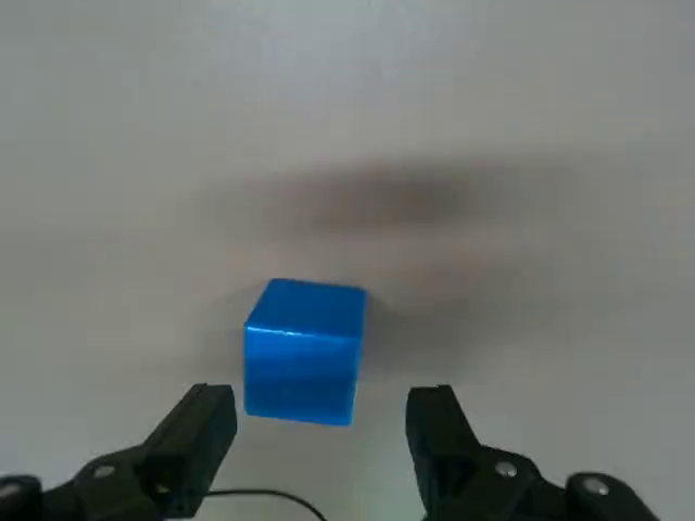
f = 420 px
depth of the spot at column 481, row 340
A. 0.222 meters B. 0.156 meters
A. 0.222 meters
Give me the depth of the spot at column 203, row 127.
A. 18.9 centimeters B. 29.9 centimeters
A. 18.9 centimeters
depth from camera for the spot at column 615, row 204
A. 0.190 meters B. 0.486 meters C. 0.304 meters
A. 0.190 meters
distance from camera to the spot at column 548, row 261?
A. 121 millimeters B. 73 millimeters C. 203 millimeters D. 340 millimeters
C. 203 millimeters
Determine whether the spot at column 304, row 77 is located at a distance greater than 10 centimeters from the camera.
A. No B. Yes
B. Yes
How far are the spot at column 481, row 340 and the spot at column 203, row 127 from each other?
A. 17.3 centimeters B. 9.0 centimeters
A. 17.3 centimeters
